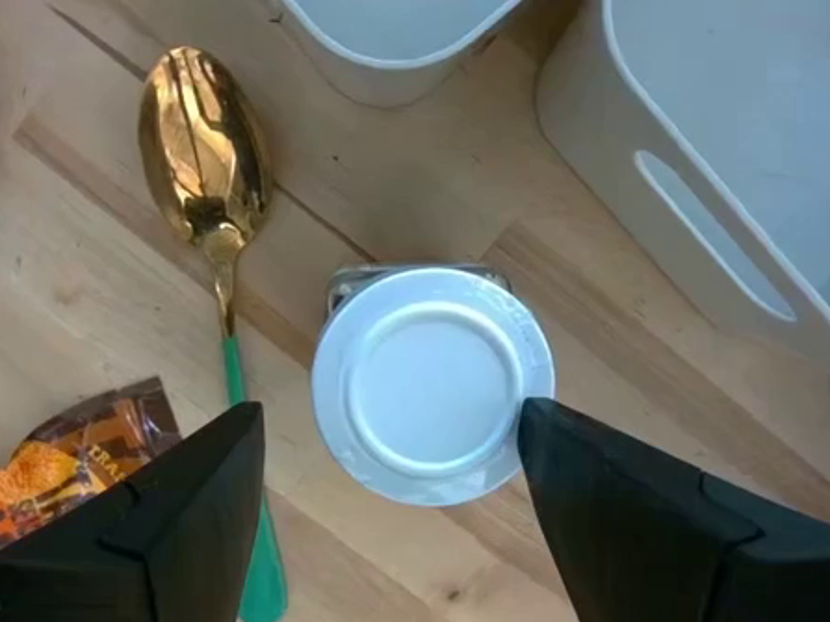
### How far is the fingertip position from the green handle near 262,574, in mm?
145 millimetres.

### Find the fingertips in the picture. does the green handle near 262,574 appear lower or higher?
Lower.

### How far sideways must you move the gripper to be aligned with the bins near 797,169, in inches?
Right: 5.6 inches.

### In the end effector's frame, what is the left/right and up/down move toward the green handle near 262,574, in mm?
Left: 42 millimetres / down: 110 millimetres.

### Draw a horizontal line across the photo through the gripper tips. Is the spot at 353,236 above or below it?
Above.

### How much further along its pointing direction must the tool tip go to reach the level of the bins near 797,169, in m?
0.114 metres.

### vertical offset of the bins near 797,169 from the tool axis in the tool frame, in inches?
Up: 1.4 inches.

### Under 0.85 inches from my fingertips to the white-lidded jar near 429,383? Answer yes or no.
Yes.

